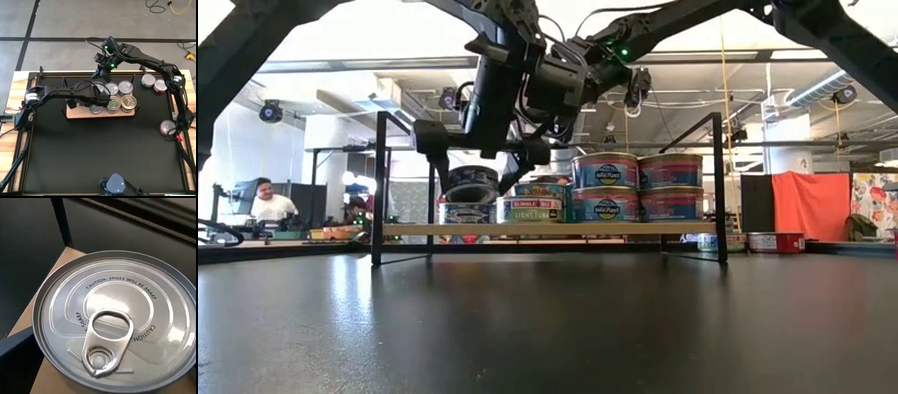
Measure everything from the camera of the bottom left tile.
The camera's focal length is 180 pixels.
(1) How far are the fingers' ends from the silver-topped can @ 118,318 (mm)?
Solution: That's about 24 millimeters.
